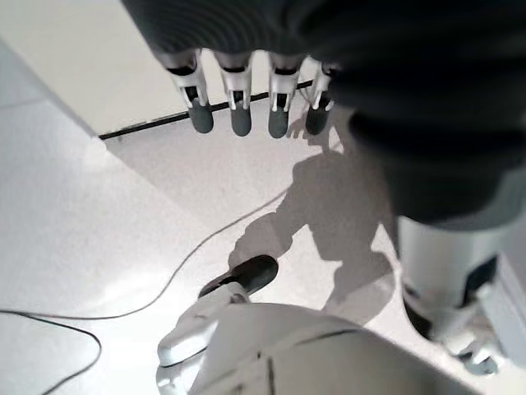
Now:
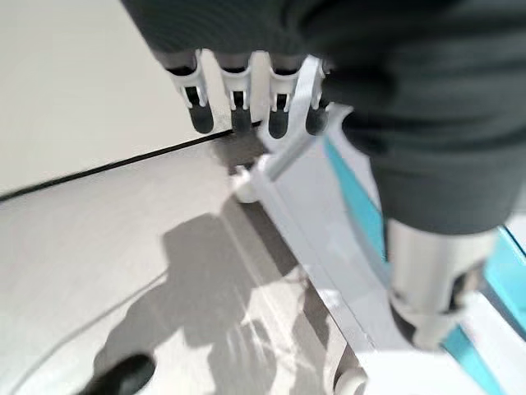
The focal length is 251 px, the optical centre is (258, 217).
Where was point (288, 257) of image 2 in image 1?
hidden
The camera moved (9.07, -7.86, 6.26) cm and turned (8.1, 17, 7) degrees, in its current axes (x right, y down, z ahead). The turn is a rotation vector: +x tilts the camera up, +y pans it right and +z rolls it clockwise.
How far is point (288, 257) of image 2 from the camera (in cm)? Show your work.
Match in image 1: hidden, so can't triangulate
Estimated depth ≈ 70.2 cm
